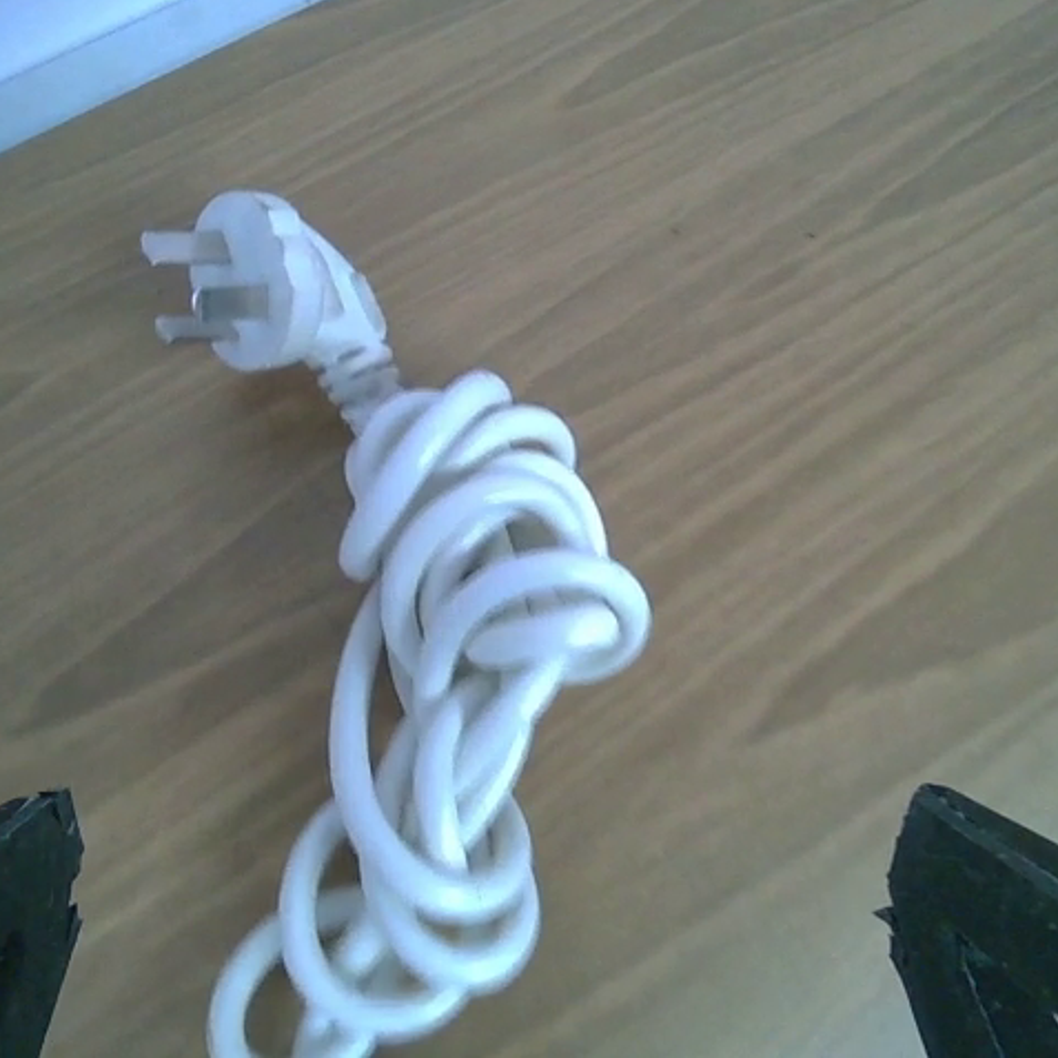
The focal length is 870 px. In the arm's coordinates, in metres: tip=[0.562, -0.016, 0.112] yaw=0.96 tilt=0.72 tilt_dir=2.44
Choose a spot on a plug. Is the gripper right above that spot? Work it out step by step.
Plug: pixel (278, 293)
Going straight down, the gripper lands at: (456, 820)
Error right in the image ≈ -0.035 m
Error up in the image ≈ 0.097 m
Image right, in the arm's axes = (cos(yaw), sin(yaw)) = (cos(0.96), sin(0.96)) = (0.574, 0.819)
Image up, in the arm's axes = (-sin(yaw), cos(yaw)) = (-0.819, 0.574)
Move = error right * image right + error up * image up = -0.035 * (0.574, 0.819) + 0.097 * (-0.819, 0.574) = (-0.100, 0.027) m
Goal = tip + move = (0.562, -0.016) + (-0.100, 0.027) = (0.462, 0.011) m
Length of the move = sqrt((-0.100)^2 + 0.027^2) = 0.104 m
Lined up (within 0.02 m)? 0.104 >= 0.02, so no
